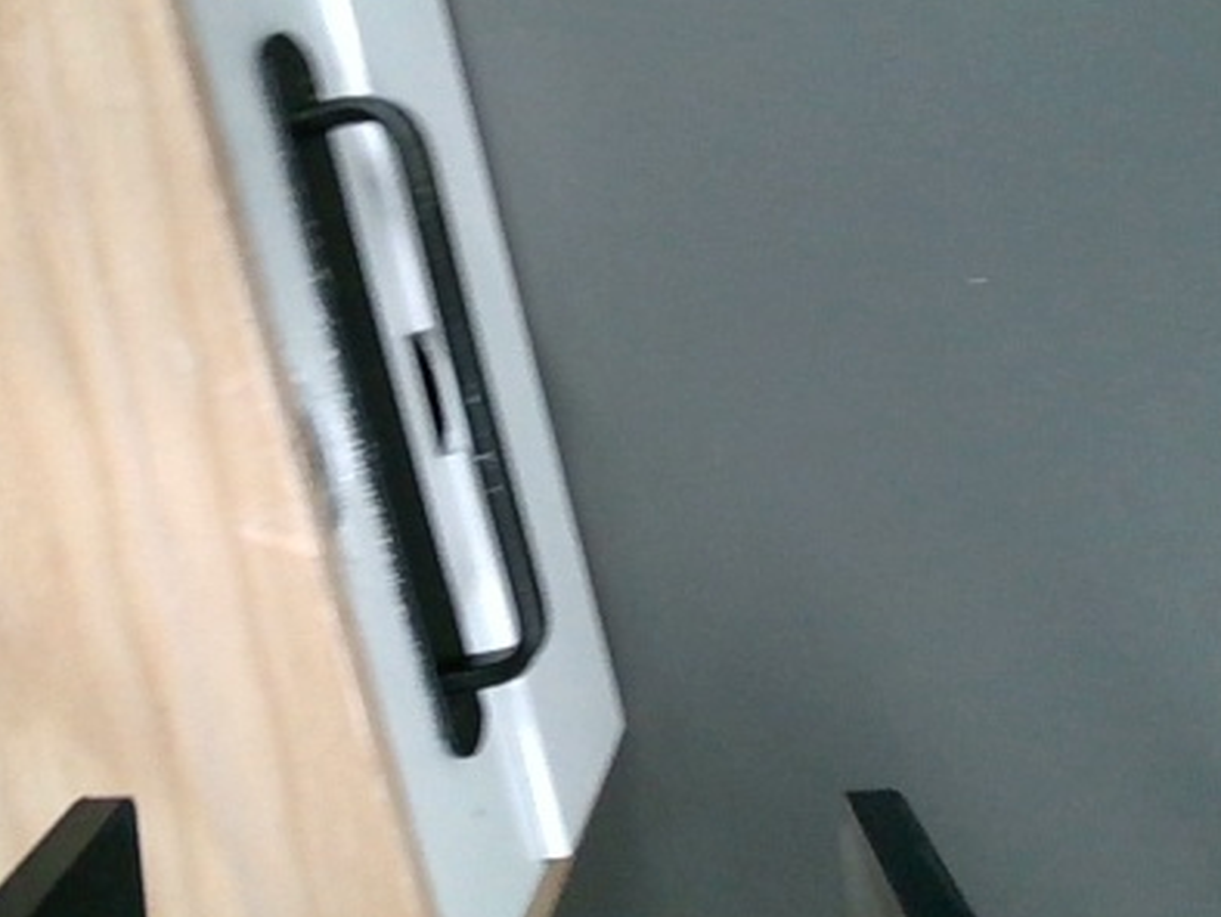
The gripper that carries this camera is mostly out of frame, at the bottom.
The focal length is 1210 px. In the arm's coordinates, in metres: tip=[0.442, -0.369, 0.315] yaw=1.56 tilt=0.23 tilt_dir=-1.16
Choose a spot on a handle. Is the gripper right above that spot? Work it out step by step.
Handle: pixel (308, 119)
Where the gripper would land: (718, 428)
Offset right in the picture ≈ -0.091 m
Offset up in the picture ≈ 0.113 m
Picture right, in the arm's axes = (cos(yaw), sin(yaw)) = (cos(1.56), sin(1.56)) = (0.011, 1.000)
Picture up, in the arm's axes = (-sin(yaw), cos(yaw)) = (-1.000, 0.011)
Move = offset right · picture right + offset up · picture up = -0.091 · (0.011, 1.000) + 0.113 · (-1.000, 0.011) = (-0.114, -0.090) m
New position = tip + move = (0.442, -0.369) + (-0.114, -0.090) = (0.328, -0.459) m
Distance to move = √((-0.114)² + (-0.090)²) = 0.145 m
Lined up (within 0.02 m)? 0.145 ≥ 0.02, so no
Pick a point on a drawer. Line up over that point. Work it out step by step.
Drawer: pixel (13, 484)
Where the gripper would land: (718, 428)
Offset right in the picture ≈ -0.156 m
Offset up in the picture ≈ 0.023 m (as if seen from straight overhead; perspective puts the point's pixel below the landing spot)
Picture right, in the arm's axes = (cos(yaw), sin(yaw)) = (cos(1.56), sin(1.56)) = (0.011, 1.000)
Picture up, in the arm's axes = (-sin(yaw), cos(yaw)) = (-1.000, 0.011)
Move = offset right · picture right + offset up · picture up = -0.156 · (0.011, 1.000) + 0.023 · (-1.000, 0.011) = (-0.025, -0.156) m
New position = tip + move = (0.442, -0.369) + (-0.025, -0.156) = (0.417, -0.525) m
Distance to move = √((-0.025)² + (-0.156)²) = 0.158 m
Lined up before moving (within 0.02 m)? 0.158 ≥ 0.02, so no
